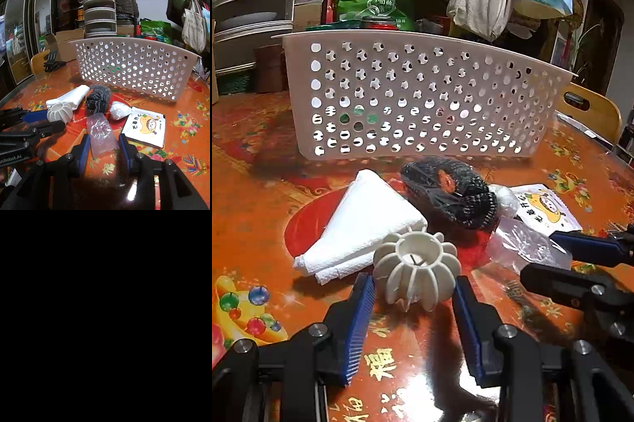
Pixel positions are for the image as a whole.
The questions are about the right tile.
> gripper aperture needed for the white ribbed ball at (416,270)?
about 0.040 m
> depth from camera for the white ribbed ball at (416,270)
about 0.105 m
